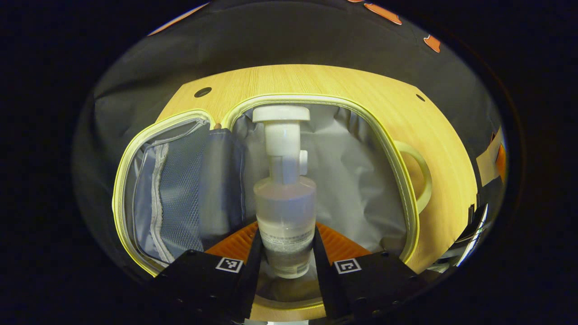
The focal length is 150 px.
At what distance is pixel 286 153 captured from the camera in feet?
0.283

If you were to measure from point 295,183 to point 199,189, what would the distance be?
10.7cm

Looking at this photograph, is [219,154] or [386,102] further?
[386,102]

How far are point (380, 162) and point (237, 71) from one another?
531mm

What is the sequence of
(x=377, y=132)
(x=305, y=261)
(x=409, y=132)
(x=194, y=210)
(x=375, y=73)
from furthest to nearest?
1. (x=375, y=73)
2. (x=409, y=132)
3. (x=377, y=132)
4. (x=194, y=210)
5. (x=305, y=261)

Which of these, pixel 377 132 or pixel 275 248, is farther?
pixel 377 132

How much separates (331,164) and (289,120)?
0.143 meters

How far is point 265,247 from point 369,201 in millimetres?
146

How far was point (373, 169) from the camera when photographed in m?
0.180

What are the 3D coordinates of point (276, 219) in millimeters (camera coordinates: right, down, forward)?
(-8, 41, 91)

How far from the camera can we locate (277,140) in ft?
0.274

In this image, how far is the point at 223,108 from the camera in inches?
11.91

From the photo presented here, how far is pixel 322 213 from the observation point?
0.574ft

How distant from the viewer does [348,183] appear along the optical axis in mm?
189

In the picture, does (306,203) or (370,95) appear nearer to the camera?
(306,203)

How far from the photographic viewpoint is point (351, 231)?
159 mm

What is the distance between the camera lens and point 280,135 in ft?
0.269

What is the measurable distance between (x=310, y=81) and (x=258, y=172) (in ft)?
1.136

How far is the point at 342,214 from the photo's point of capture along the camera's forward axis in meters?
0.171

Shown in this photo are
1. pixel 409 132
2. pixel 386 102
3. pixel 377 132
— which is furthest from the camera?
pixel 386 102

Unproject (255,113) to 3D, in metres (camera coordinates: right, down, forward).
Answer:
(-0.020, -0.035, 0.081)

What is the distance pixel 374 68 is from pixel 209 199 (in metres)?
0.695

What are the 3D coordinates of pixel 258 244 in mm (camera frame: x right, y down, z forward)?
(-24, 73, 99)
